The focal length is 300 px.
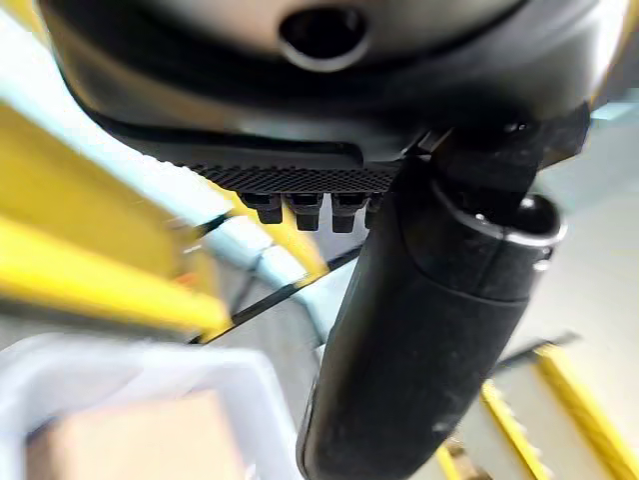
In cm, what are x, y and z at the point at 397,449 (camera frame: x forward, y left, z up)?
(7.3, -1.6, -4.7)

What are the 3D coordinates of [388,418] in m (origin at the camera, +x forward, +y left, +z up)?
(0.069, -0.013, -0.037)

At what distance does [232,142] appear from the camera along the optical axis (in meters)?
0.06

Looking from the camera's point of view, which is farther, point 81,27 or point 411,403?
point 411,403

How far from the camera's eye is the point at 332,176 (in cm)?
7.7

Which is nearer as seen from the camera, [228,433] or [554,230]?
[554,230]

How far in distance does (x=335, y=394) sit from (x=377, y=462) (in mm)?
22

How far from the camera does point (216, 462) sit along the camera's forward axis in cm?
45.0

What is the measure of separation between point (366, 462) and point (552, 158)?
7.9 cm

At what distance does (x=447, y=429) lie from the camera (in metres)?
0.07

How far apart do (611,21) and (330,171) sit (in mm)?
53

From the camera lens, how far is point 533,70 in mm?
43

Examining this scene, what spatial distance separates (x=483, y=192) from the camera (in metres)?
0.05

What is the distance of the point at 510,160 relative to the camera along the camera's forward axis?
0.172 ft

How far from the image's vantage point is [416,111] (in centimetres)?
4.8

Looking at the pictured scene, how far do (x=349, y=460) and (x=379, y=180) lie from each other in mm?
70

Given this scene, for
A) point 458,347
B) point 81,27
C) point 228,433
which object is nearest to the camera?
point 81,27

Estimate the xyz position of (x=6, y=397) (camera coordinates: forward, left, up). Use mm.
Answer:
(216, 237, -104)

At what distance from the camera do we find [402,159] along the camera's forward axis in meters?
0.06

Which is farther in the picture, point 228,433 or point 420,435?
point 228,433

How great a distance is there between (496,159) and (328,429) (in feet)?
0.23

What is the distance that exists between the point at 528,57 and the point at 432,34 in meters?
0.01

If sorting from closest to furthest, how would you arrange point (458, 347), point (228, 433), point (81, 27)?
point (81, 27) → point (458, 347) → point (228, 433)
